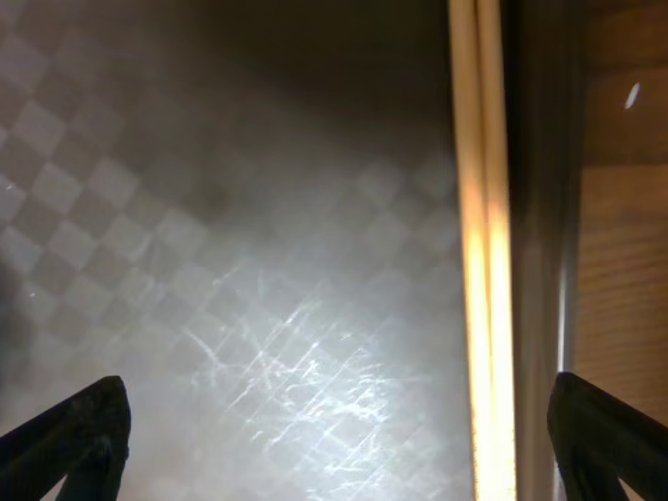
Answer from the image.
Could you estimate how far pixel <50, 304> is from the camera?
Approximately 15.1 centimeters.

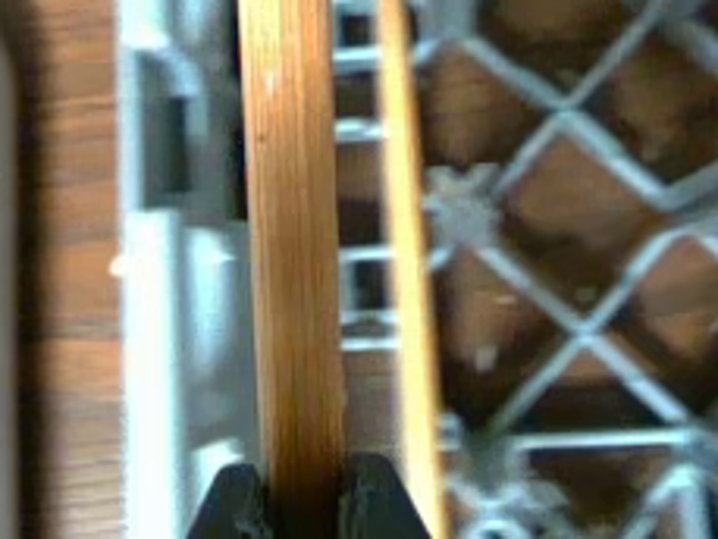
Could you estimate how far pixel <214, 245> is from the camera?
Approximately 20.3 centimeters.

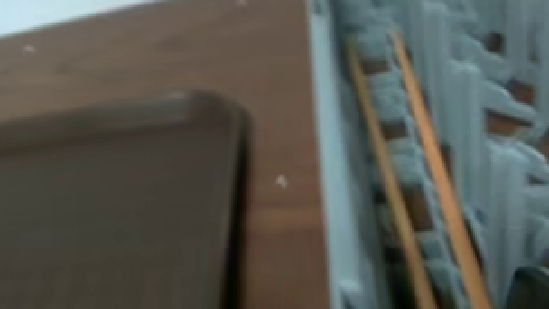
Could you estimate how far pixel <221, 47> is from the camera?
Approximately 49.2 centimeters.

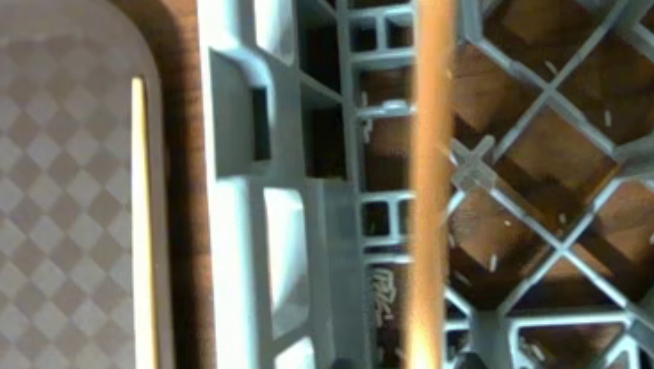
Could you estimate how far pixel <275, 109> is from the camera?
Approximately 15.3 centimeters.

